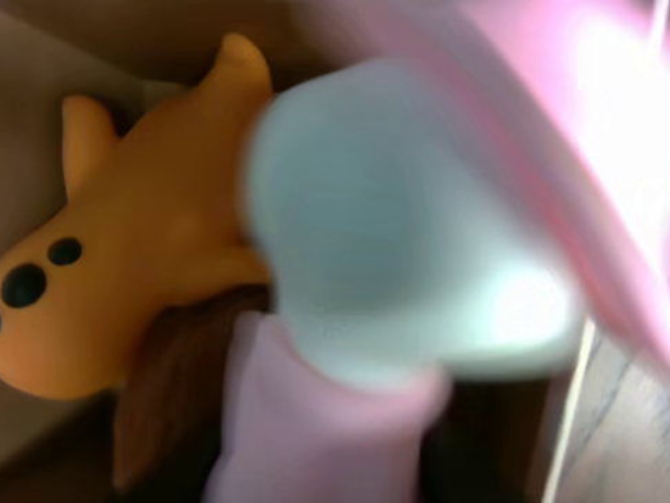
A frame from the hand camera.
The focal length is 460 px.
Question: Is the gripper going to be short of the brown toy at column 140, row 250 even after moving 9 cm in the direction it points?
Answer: no

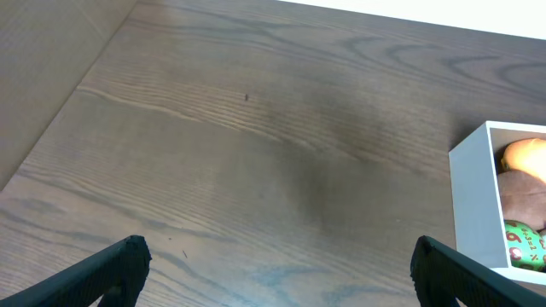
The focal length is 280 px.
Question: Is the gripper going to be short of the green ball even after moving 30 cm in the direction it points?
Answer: no

